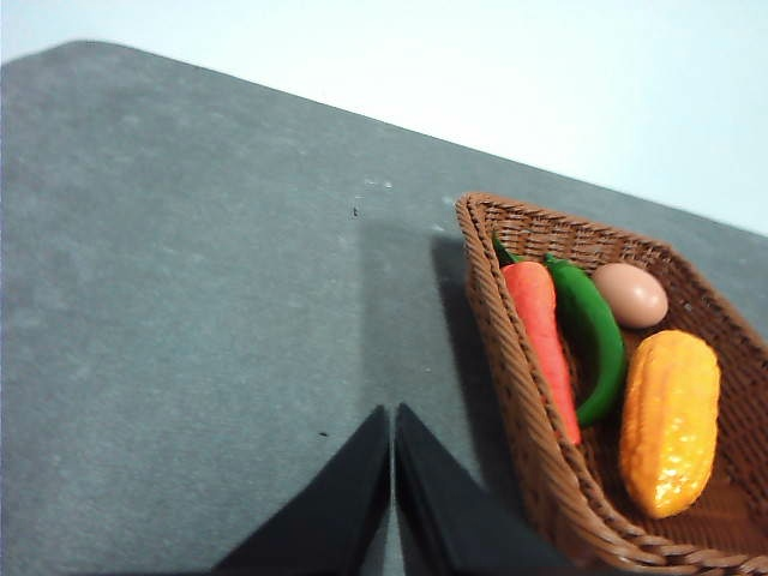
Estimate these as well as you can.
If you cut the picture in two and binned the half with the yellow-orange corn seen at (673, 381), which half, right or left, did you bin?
right
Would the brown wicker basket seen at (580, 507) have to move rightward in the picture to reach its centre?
no
